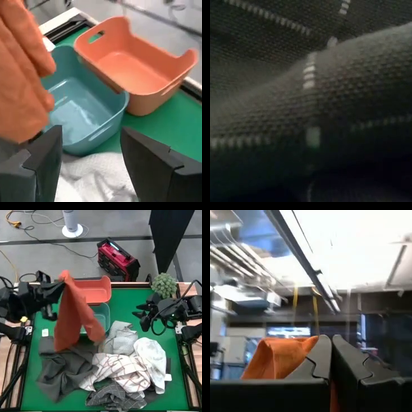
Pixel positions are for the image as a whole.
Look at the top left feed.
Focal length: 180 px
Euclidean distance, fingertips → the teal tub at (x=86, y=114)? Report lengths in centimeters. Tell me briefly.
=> Close to 39.1 cm.
